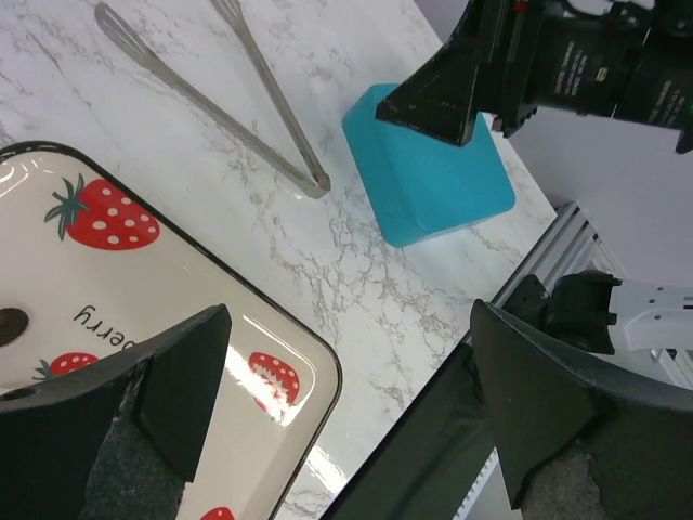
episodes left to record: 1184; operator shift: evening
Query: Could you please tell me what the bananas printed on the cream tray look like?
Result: The fruits printed on the tray are actually strawberries, red with pale dots, rather than bananas.
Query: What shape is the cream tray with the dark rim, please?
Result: It looks like a rectangle with rounded corners.
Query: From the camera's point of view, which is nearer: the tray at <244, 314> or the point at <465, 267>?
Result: tray at <244, 314>
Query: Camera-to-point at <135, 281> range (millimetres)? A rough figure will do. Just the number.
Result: 365
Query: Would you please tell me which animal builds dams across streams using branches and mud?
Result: The beaver
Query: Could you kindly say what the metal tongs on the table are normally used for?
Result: Gripping and serving food
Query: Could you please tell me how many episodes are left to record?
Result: There are 1184 episodes left to record.
